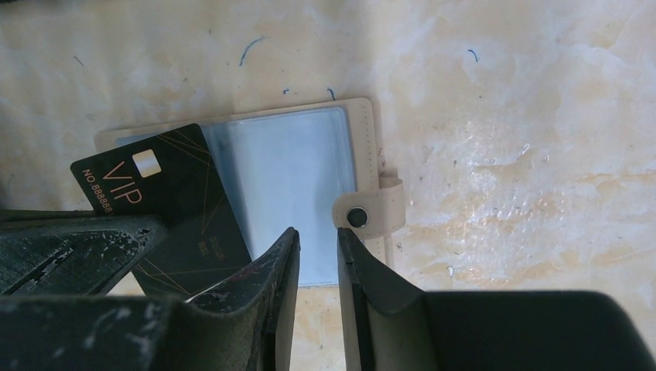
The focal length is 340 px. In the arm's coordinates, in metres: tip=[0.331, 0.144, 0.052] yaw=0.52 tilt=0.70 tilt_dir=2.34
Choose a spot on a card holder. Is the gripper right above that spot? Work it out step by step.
Card holder: pixel (343, 197)
Spot straight below the gripper: (333, 213)
Error right in the image ≈ 0.010 m
Error up in the image ≈ 0.016 m
Image right, in the arm's axes = (cos(yaw), sin(yaw)) = (cos(0.52), sin(0.52)) = (0.868, 0.497)
Image up, in the arm's axes = (-sin(yaw), cos(yaw)) = (-0.497, 0.868)
Move = error right * image right + error up * image up = 0.010 * (0.868, 0.497) + 0.016 * (-0.497, 0.868) = (0.001, 0.019) m
New position = tip + move = (0.331, 0.144) + (0.001, 0.019) = (0.332, 0.163) m
Length of the move = sqrt(0.001^2 + 0.019^2) = 0.019 m
Lined up (within 0.02 m)? 0.019 < 0.02, so yes
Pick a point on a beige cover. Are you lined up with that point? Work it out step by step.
Beige cover: pixel (377, 197)
Spot straight below the gripper: (333, 213)
Error right in the image ≈ 0.025 m
Error up in the image ≈ 0.017 m
Image right, in the arm's axes = (cos(yaw), sin(yaw)) = (cos(0.52), sin(0.52)) = (0.868, 0.497)
Image up, in the arm's axes = (-sin(yaw), cos(yaw)) = (-0.497, 0.868)
Move = error right * image right + error up * image up = 0.025 * (0.868, 0.497) + 0.017 * (-0.497, 0.868) = (0.013, 0.027) m
New position = tip + move = (0.331, 0.144) + (0.013, 0.027) = (0.344, 0.171) m
Length of the move = sqrt(0.013^2 + 0.027^2) = 0.030 m
Lined up (within 0.02 m)? 0.030 >= 0.02, so no
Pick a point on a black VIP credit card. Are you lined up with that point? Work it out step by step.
Black VIP credit card: pixel (153, 177)
Spot straight below the gripper: (333, 213)
Error right in the image ≈ -0.075 m
Error up in the image ≈ 0.024 m
Image right, in the arm's axes = (cos(yaw), sin(yaw)) = (cos(0.52), sin(0.52)) = (0.868, 0.497)
Image up, in the arm's axes = (-sin(yaw), cos(yaw)) = (-0.497, 0.868)
Move = error right * image right + error up * image up = -0.075 * (0.868, 0.497) + 0.024 * (-0.497, 0.868) = (-0.077, -0.016) m
New position = tip + move = (0.331, 0.144) + (-0.077, -0.016) = (0.254, 0.128) m
Length of the move = sqrt((-0.077)^2 + (-0.016)^2) = 0.079 m
Lined up (within 0.02 m)? 0.079 >= 0.02, so no
